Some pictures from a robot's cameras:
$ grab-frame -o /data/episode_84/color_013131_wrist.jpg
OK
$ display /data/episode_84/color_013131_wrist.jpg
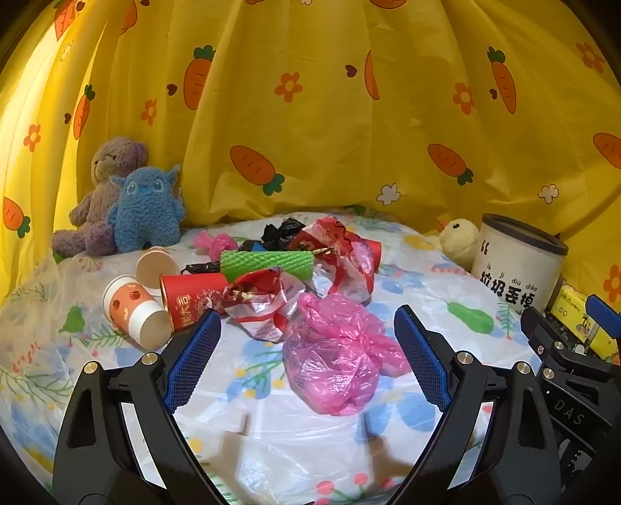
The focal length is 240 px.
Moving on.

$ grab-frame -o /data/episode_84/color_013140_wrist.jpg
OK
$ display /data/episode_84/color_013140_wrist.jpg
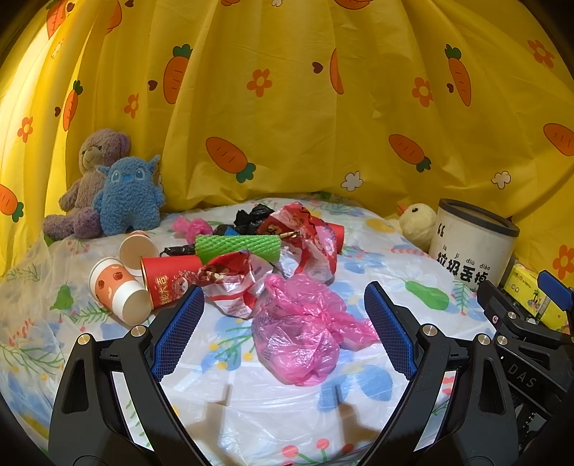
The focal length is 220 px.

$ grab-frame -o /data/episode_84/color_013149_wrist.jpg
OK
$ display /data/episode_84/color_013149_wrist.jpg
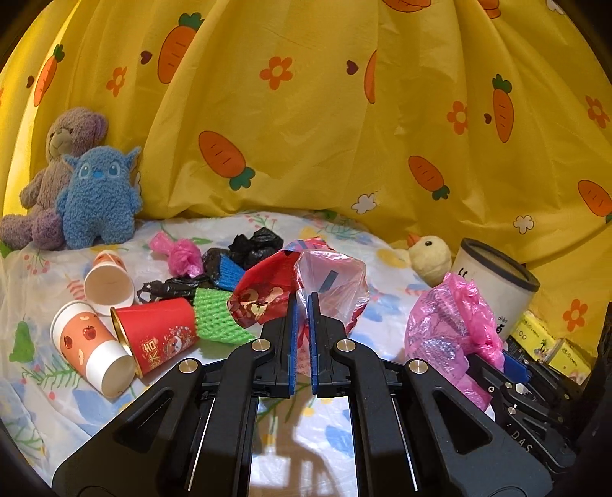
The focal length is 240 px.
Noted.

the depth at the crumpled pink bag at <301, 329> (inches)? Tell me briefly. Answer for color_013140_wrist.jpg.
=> About 7.5 in from the camera.
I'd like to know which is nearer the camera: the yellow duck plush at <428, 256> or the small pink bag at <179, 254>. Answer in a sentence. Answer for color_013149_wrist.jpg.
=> The closer one is the small pink bag.
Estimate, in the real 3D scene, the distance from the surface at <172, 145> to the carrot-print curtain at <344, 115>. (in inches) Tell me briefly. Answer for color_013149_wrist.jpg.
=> Somewhere around 13.4 in.
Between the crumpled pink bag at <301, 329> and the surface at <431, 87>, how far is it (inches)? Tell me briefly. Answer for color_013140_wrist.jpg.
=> Approximately 26.7 in.
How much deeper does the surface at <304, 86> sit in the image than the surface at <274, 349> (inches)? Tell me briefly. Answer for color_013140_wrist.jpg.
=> 10.4 in, approximately.
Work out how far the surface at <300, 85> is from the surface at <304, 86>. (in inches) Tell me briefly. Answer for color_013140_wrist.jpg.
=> 0.3 in or so.
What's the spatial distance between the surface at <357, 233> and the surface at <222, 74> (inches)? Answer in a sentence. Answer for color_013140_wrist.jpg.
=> The distance is about 21.5 in.
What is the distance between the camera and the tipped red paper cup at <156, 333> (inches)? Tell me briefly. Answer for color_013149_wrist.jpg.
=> About 6.6 in from the camera.
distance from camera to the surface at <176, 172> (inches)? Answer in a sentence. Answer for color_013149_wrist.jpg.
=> That's 15.9 in.
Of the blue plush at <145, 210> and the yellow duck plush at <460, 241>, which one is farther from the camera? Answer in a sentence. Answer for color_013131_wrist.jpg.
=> The farther one is the yellow duck plush.
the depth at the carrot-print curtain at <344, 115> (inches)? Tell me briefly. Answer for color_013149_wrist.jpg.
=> Roughly 16.3 in from the viewpoint.
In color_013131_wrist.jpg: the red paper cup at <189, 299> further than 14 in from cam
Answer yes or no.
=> no
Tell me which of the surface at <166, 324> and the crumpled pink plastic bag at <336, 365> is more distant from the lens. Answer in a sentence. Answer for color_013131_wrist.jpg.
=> The surface at <166, 324> is further.
